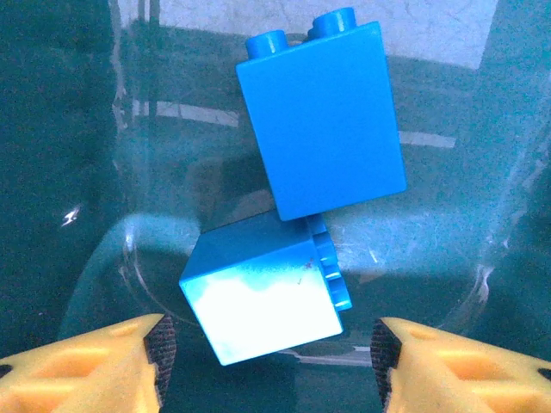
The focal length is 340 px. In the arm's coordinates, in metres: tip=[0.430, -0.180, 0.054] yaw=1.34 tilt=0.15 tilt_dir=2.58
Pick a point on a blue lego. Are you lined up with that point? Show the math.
Blue lego: at (318, 95)
Where the gripper would land: (272, 327)
Gap right in the image: about 0.011 m
Gap up in the image: about 0.063 m
Image right, in the arm's axes = (cos(yaw), sin(yaw)) = (cos(1.34), sin(1.34)) = (0.229, 0.973)
Image up, in the arm's axes = (-sin(yaw), cos(yaw)) = (-0.973, 0.229)
Move = gap right * image right + gap up * image up = 0.011 * (0.229, 0.973) + 0.063 * (-0.973, 0.229) = (-0.059, 0.025) m
Goal = tip + move = (0.430, -0.180) + (-0.059, 0.025) = (0.371, -0.155) m
Distance to move = sqrt((-0.059)^2 + 0.025^2) = 0.064 m
Lined up (within 0.02 m)? 0.064 >= 0.02, so no
